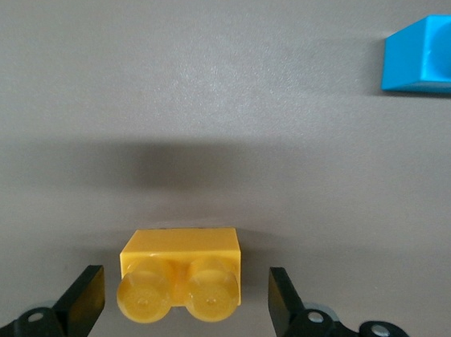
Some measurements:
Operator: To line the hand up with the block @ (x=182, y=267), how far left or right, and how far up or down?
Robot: left by 0.2 centimetres / up by 0.8 centimetres
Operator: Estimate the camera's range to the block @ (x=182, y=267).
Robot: 15.7 centimetres
